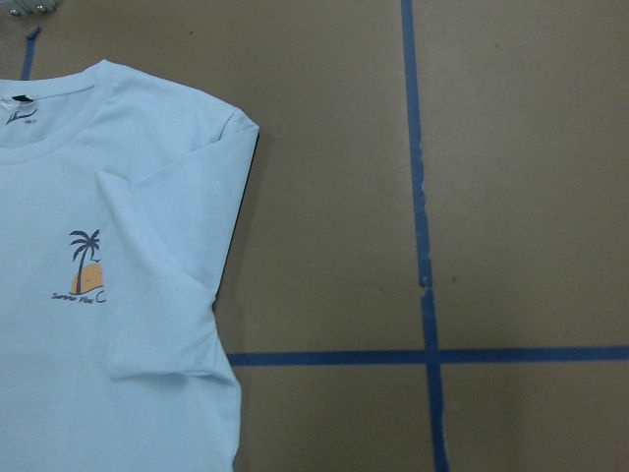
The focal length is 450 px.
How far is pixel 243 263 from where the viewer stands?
381mm

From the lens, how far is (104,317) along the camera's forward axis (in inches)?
15.20

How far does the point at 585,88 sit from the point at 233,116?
0.992 feet

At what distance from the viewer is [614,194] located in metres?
0.346

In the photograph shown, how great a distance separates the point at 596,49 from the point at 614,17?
37 millimetres

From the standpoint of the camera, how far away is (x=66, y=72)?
47.4 centimetres

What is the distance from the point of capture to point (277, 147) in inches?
16.02

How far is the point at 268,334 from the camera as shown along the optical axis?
35.9 cm

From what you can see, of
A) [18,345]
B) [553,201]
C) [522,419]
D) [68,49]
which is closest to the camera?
[522,419]

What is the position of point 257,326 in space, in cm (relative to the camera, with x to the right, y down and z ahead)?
(-4.7, 7.4, 36.3)

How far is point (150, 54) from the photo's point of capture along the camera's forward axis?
46.1 centimetres

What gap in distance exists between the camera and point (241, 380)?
0.353 metres

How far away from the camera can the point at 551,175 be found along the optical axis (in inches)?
14.08

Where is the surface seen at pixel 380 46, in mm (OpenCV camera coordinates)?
(60, -173, 418)

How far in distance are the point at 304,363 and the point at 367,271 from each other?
86 millimetres

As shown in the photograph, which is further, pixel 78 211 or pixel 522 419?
pixel 78 211

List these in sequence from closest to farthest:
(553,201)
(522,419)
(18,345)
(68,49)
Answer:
(522,419)
(553,201)
(18,345)
(68,49)

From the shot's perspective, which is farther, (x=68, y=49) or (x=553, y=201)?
(x=68, y=49)

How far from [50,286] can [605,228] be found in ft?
1.512

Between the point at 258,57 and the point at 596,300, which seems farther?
the point at 258,57

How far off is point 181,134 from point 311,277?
0.617 feet

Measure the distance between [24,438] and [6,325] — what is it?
0.320 feet

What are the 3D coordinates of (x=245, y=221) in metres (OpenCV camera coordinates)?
(-0.061, -0.011, 0.391)
